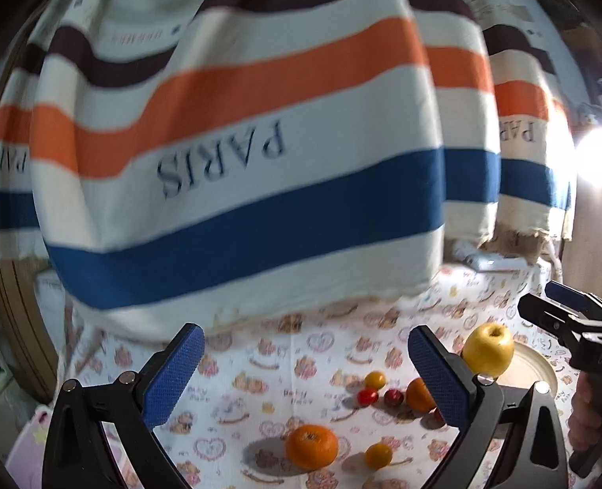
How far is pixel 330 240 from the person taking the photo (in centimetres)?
20.9

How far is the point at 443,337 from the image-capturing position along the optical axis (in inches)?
12.63

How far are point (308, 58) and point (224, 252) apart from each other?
0.670ft

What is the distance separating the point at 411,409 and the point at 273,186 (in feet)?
0.99

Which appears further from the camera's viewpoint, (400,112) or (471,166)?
(471,166)

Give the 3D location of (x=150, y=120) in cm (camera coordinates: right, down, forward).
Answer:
(-13.1, -11.0, 16.2)

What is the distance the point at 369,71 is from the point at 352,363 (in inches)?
13.68

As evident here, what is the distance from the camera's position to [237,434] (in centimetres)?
20.0

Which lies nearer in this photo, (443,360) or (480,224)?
(443,360)

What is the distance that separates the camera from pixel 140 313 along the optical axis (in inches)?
7.37

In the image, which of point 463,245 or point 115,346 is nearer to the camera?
point 115,346

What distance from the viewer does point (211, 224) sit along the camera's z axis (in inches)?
8.15

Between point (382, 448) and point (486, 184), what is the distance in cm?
30.2

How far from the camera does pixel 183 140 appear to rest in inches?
7.17

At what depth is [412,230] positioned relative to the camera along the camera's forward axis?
173 mm

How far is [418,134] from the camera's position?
0.16 meters

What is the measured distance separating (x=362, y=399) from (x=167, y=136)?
346mm

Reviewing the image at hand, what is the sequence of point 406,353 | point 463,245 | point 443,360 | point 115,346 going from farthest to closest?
point 463,245
point 406,353
point 115,346
point 443,360

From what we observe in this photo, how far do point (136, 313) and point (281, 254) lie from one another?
0.498ft

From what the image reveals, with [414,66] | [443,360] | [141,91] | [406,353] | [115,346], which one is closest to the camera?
[443,360]

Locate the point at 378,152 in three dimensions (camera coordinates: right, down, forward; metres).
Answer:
(0.062, -0.075, 0.179)

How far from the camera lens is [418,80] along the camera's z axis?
0.15 m

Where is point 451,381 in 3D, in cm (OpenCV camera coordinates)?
(5.2, 4.6, 6.1)
